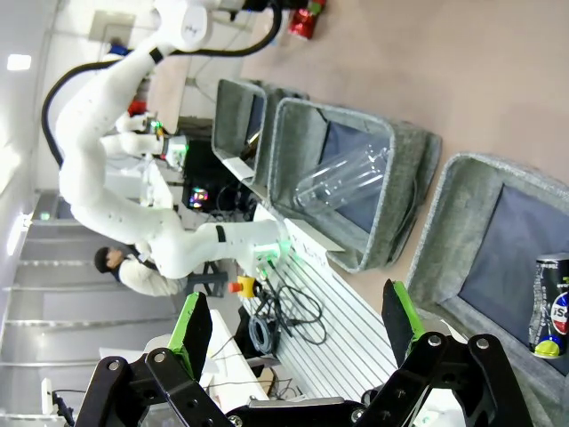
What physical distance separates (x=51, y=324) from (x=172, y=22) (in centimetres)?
411.0

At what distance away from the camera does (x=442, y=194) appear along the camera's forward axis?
33.0 cm

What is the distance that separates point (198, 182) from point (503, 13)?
2.141 metres

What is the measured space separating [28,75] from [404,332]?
5576mm

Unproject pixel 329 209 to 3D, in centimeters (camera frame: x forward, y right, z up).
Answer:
(63.1, 8.8, 2.1)

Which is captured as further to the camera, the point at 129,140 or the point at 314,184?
the point at 129,140

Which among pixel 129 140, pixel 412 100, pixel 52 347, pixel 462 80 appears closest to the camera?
pixel 462 80

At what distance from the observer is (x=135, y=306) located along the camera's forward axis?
3867 mm

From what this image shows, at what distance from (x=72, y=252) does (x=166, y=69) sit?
133.62 inches

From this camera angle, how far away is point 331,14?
61.5 cm

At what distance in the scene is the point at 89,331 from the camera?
3319 millimetres

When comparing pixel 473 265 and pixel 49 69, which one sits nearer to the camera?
pixel 473 265

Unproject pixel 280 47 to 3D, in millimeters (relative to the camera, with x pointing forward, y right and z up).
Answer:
(791, -11, 465)

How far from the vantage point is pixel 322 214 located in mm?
636

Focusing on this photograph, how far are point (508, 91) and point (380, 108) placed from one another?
0.233m

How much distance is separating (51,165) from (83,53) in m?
2.003

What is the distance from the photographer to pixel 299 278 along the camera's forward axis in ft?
3.110

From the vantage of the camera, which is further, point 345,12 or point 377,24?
point 345,12

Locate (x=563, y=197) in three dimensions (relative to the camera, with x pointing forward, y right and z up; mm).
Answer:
(212, 249, 20)

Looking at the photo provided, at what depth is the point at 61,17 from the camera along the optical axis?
3354 mm

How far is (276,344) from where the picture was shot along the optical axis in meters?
1.048

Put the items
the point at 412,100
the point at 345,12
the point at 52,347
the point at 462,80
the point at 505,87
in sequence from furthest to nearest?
the point at 52,347
the point at 345,12
the point at 412,100
the point at 462,80
the point at 505,87

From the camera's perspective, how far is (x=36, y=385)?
248.9 cm
